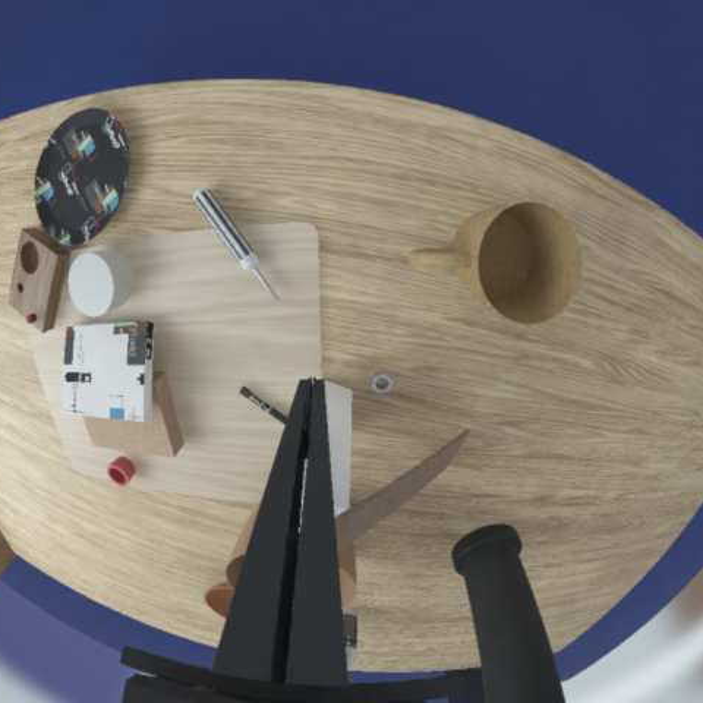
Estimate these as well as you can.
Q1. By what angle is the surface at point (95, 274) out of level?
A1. 0 deg

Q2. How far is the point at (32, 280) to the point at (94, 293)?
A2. 10.4 cm

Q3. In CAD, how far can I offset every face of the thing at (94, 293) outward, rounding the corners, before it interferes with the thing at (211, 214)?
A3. 8.5 cm

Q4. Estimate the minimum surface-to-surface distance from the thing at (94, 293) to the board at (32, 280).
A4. 3.1 cm

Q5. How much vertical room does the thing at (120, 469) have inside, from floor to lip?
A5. 1.9 cm

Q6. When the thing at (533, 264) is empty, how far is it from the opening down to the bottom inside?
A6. 6.6 cm

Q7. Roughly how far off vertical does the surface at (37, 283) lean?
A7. 90 deg

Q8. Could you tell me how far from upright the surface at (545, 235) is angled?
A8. 4 deg

